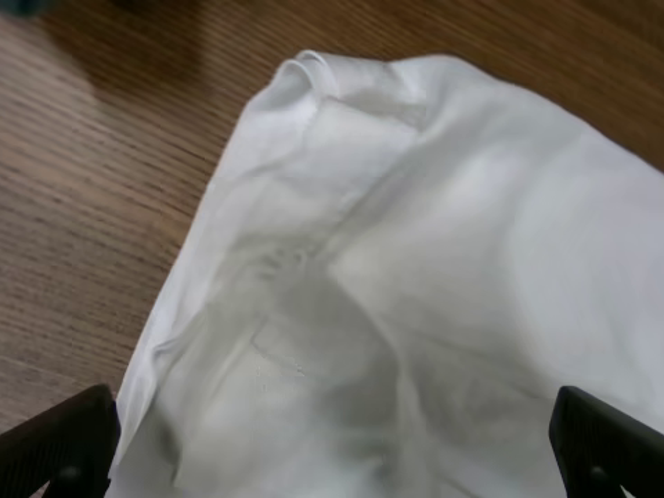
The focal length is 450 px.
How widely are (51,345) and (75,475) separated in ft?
0.20

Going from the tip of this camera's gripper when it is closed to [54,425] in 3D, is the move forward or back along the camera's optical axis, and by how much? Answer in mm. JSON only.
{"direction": "back", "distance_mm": 20}

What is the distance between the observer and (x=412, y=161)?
0.14 metres

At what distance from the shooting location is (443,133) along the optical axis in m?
0.15

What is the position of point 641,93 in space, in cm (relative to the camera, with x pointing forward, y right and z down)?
(16.5, 11.6, -5.8)

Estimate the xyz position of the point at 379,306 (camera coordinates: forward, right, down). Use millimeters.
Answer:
(148, 16, 19)

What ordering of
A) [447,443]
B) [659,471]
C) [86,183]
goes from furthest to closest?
1. [447,443]
2. [86,183]
3. [659,471]

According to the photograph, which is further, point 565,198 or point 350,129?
point 565,198

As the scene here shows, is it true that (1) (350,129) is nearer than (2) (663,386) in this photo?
Yes

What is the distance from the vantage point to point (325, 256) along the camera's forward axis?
0.14 m

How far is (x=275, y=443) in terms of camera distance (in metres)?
0.14

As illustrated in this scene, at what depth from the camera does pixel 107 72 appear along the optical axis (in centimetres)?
13.1

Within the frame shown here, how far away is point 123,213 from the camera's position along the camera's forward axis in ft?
0.44

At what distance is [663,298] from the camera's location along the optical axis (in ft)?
0.56

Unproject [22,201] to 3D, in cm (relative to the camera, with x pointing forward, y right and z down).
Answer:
(12.9, -8.9, -1.4)

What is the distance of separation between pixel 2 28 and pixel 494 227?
16.2 cm

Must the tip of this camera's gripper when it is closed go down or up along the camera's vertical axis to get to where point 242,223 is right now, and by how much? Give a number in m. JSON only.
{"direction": "up", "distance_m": 0.042}

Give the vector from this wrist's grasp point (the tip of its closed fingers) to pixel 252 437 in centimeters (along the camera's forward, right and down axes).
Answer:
(4.4, -2.5, 2.5)

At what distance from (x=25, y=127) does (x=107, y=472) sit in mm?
98

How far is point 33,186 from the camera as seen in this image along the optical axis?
129 mm

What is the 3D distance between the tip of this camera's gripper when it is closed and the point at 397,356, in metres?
0.06

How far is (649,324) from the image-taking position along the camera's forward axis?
17.0 cm

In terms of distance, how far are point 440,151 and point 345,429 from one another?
0.10 m

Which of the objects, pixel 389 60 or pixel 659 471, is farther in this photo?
pixel 389 60

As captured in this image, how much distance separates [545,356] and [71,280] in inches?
6.30

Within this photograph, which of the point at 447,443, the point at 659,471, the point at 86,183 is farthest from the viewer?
the point at 447,443

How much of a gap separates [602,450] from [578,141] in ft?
0.40
